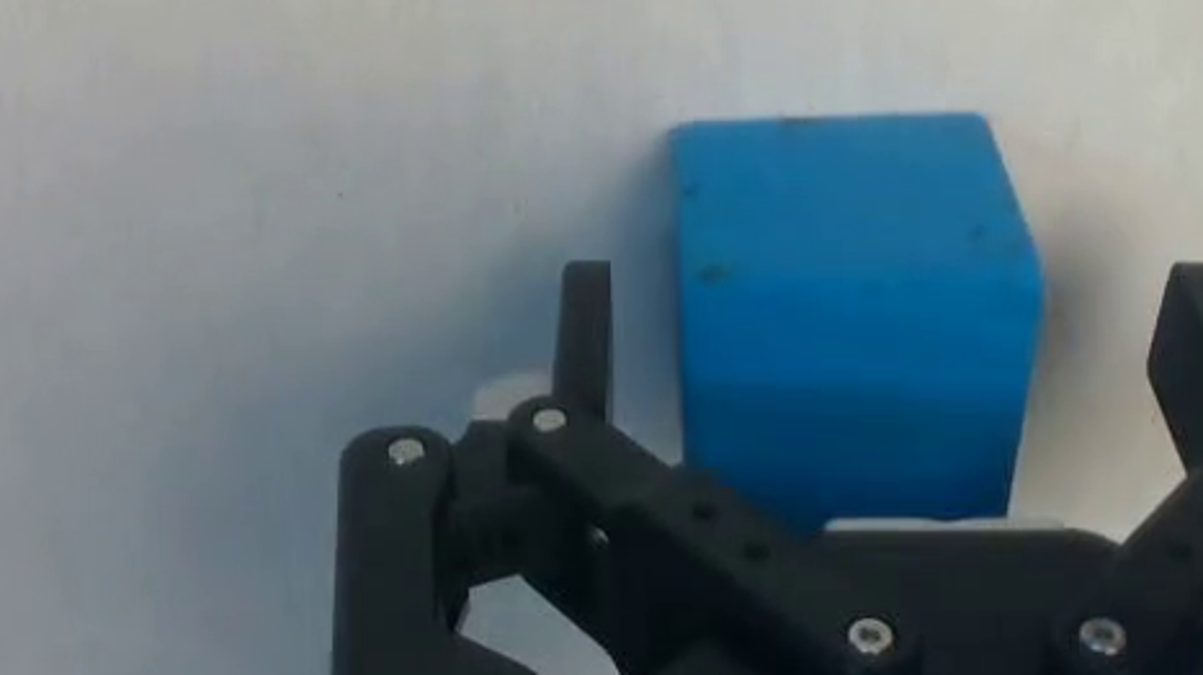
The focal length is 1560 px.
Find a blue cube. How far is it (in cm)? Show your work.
Location: (861, 274)
Endpoints: (681, 328), (1039, 316)
Size in the image = √((1039 − 681)² + (328 − 316)²) = 358 px
True size ≈ 5.0 cm
Distance = focal length × true size ÷ size in the image = 1560 × 5.0 ÷ 358 = 21.8 cm
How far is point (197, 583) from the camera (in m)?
0.31
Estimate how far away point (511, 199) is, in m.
0.26
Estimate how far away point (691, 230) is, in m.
0.23
